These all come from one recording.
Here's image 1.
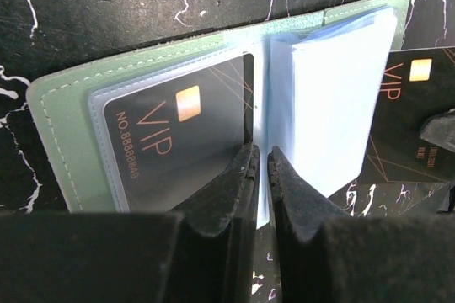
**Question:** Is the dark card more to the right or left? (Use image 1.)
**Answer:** Right

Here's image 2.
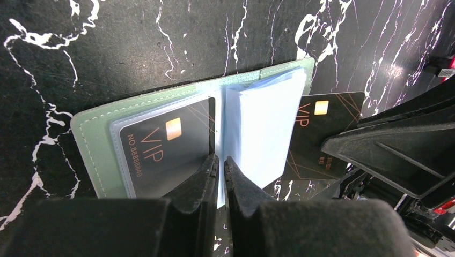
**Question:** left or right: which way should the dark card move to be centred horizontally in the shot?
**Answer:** Left

